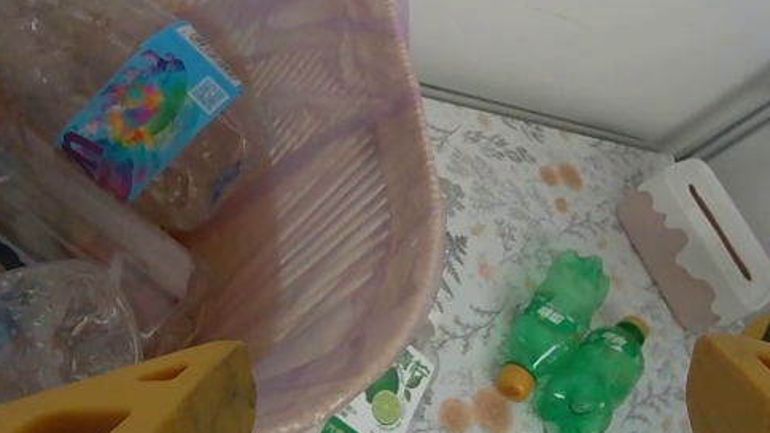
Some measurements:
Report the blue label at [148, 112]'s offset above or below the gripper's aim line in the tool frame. 2.6 cm down
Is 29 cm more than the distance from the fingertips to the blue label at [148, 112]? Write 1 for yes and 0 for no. 1
